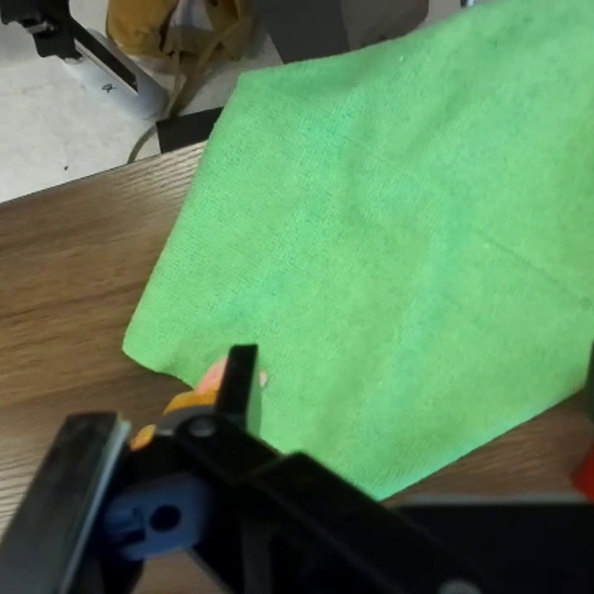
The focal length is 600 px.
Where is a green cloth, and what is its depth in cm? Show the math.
Location: (423, 231)
Edges: (407, 35), (407, 487)
Size in the image = 487 - 35 = 452 px
Physical size ≈ 22.1 cm
Distance from the camera = focal length × physical size / size in the image = 600 × 22.1 / 452 = 29.3 cm
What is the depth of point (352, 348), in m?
0.298
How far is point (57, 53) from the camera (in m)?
0.378
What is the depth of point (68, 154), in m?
1.081
